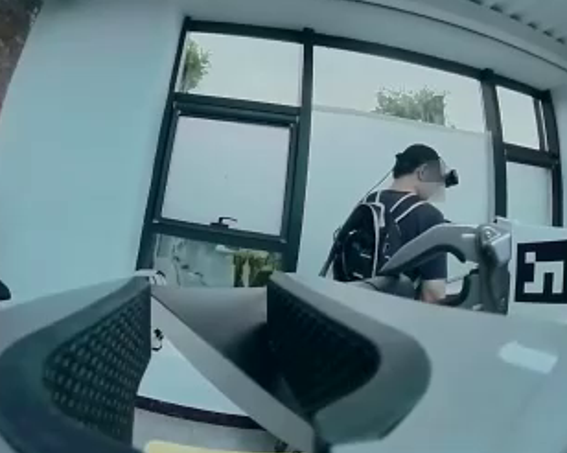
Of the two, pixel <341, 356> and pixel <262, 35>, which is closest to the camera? pixel <341, 356>
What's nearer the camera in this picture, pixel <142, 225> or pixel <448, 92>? pixel <142, 225>
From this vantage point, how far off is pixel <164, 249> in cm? about 172 centimeters
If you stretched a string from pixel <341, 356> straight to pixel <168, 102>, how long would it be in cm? about 186 centimeters
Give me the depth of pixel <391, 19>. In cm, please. about 161 centimeters
